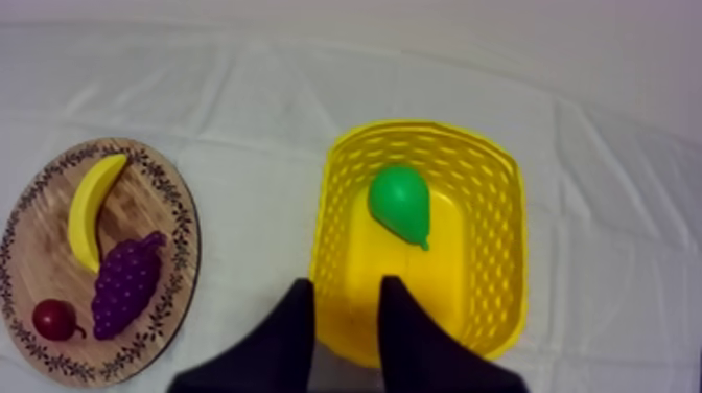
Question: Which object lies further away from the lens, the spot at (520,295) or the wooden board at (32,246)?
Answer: The wooden board at (32,246).

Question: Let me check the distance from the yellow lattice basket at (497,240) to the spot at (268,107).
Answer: 12.0 inches.

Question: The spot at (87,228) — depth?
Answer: 14.9 inches.

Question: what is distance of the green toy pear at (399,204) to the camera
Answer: 15.3 inches.

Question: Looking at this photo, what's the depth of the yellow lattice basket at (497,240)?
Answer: 14.6 inches.

